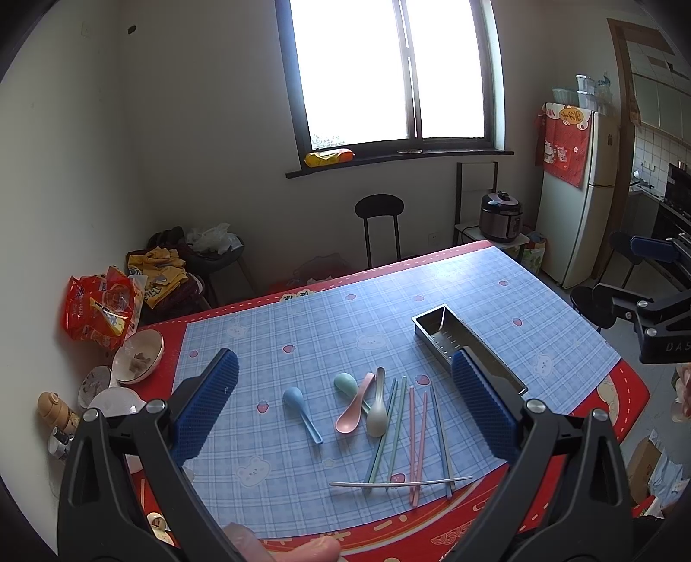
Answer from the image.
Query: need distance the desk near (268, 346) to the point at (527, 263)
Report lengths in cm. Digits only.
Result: 189.9
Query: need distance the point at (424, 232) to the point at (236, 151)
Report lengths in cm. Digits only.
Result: 123.1
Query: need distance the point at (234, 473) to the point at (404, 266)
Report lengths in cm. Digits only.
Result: 71.2
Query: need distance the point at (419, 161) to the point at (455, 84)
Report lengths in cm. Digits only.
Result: 69.1
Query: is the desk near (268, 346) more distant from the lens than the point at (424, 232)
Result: Nope
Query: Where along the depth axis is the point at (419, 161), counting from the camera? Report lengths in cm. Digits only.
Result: 142.1
